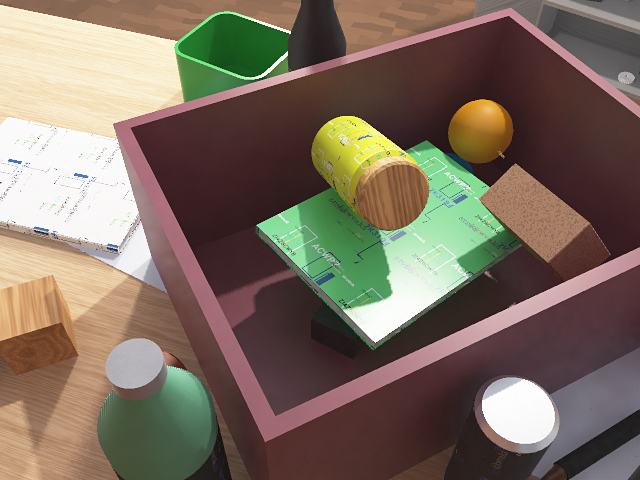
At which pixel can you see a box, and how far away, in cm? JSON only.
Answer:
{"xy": [544, 224], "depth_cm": 51.0}

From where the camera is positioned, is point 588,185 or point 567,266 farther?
point 588,185

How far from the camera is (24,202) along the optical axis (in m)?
0.692

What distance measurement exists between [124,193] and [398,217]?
0.332 meters

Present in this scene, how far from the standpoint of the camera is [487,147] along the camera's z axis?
0.643 meters

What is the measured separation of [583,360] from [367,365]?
0.179m

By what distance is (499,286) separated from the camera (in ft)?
2.092

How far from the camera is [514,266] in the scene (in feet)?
2.145

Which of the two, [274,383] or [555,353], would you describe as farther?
[274,383]

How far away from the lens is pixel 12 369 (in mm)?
566

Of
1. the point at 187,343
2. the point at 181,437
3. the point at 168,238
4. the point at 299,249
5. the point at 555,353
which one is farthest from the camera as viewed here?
the point at 187,343

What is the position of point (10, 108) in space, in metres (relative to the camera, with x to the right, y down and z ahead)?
(-0.381, -0.162, 0.812)

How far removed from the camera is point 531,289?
25.02 inches

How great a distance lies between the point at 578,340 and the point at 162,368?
1.037 feet

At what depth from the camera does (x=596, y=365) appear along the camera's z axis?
1.876 ft

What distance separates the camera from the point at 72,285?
0.638m

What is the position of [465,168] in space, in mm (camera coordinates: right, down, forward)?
(148, -73, 670)

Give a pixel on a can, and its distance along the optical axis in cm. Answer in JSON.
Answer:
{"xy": [504, 431], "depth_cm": 40.4}

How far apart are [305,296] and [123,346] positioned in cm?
29.0
